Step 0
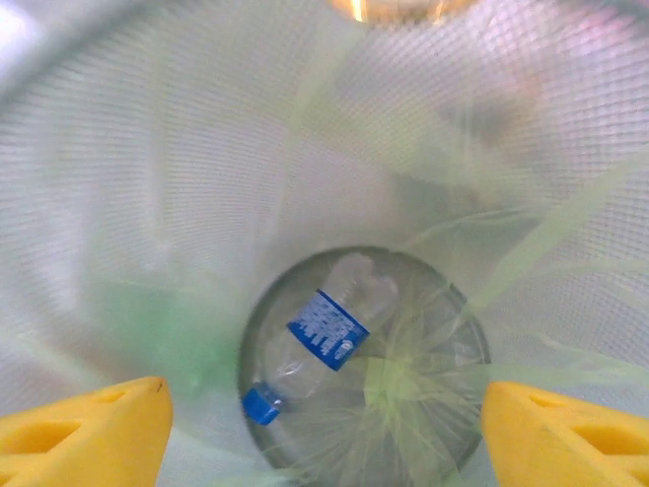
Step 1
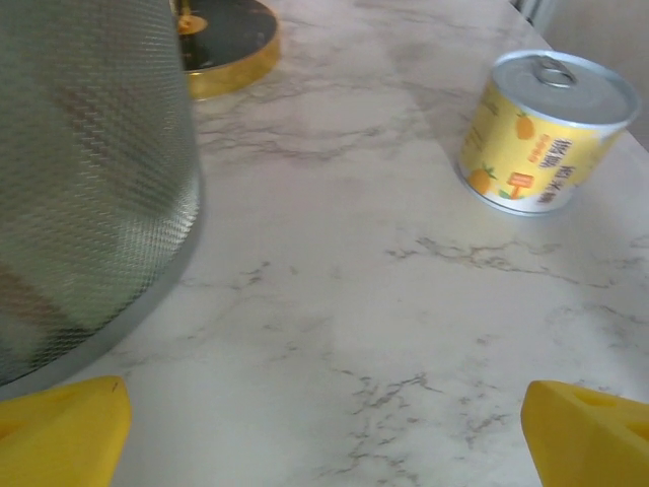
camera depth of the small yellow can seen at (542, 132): 0.194 m.
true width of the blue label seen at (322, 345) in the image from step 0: 0.052 m.
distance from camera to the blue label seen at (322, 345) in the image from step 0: 0.306 m.
